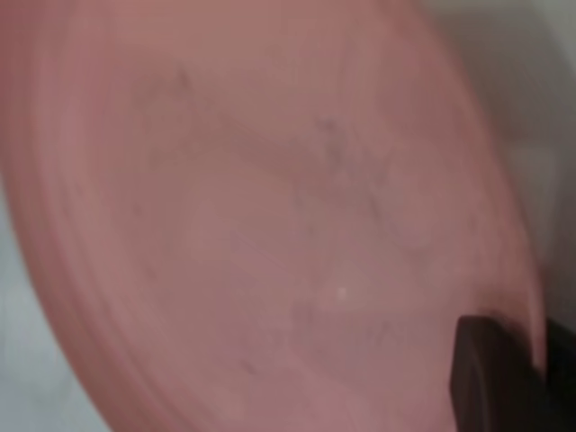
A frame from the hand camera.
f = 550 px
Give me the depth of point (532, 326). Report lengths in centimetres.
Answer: Approx. 12 centimetres
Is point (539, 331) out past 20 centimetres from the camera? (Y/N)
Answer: N
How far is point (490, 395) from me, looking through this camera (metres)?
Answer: Approx. 0.09 metres
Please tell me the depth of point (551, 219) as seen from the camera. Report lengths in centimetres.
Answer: Approx. 12 centimetres
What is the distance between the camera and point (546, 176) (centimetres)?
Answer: Approx. 12 centimetres
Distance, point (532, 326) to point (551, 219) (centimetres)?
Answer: Approx. 2 centimetres
